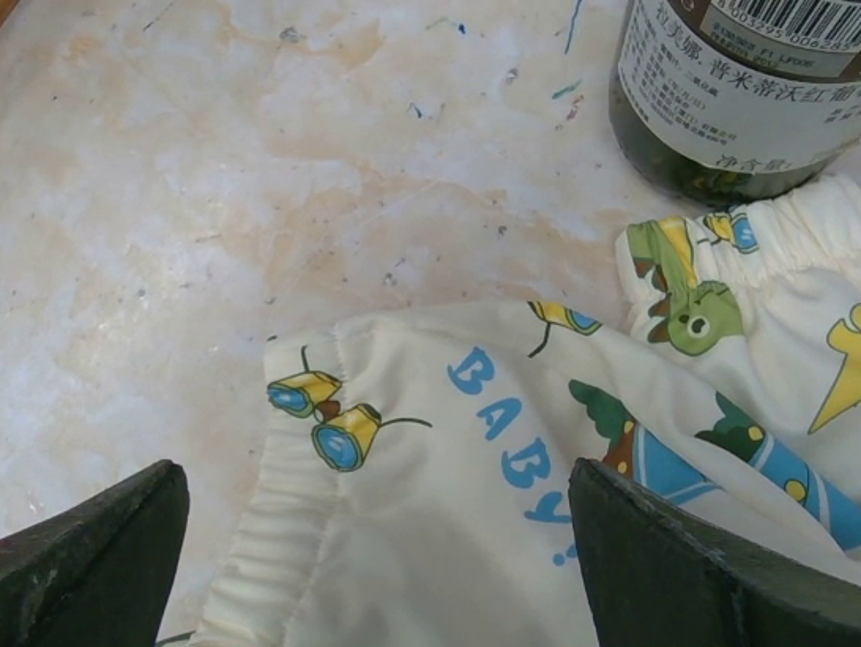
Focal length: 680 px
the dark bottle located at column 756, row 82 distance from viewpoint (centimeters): 15
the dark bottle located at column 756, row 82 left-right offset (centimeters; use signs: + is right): 8
